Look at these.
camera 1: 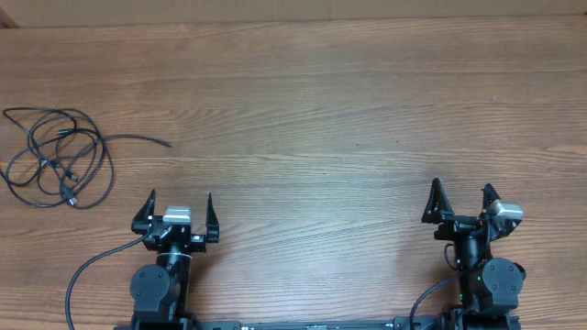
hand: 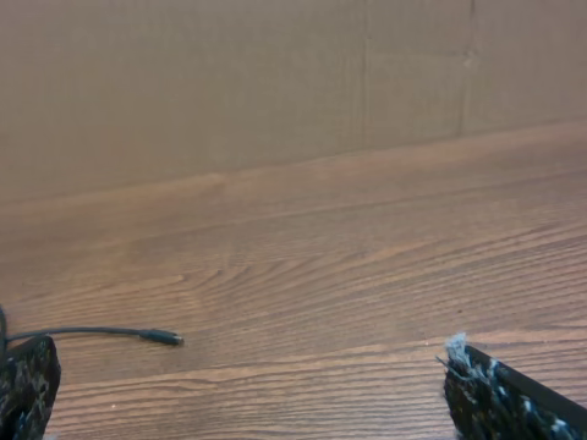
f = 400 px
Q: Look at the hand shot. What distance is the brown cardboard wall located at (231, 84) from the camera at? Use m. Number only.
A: 0.560
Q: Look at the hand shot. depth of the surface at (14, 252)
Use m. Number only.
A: 0.477
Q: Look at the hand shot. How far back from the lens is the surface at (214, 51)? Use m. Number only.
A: 0.536
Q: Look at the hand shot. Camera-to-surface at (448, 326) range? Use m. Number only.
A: 0.314
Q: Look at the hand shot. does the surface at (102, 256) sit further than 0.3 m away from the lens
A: Yes
